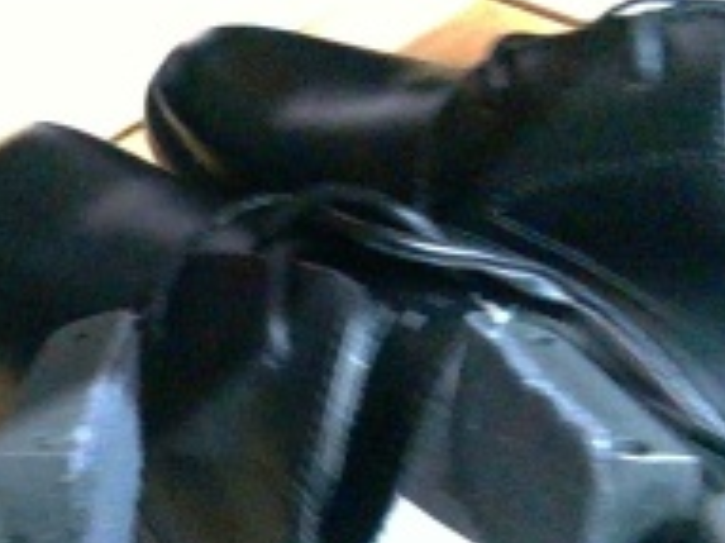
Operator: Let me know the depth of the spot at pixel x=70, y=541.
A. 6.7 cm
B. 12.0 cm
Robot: A
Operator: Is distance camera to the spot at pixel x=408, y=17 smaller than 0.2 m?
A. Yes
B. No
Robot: B
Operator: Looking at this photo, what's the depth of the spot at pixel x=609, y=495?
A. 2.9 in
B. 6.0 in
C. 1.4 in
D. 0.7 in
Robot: A
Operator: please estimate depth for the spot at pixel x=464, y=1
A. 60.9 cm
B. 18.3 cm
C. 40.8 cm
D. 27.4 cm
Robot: C
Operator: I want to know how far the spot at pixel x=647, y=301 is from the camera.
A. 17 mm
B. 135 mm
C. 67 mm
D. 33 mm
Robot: B
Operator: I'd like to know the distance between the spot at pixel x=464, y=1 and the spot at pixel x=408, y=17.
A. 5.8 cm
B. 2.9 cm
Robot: B
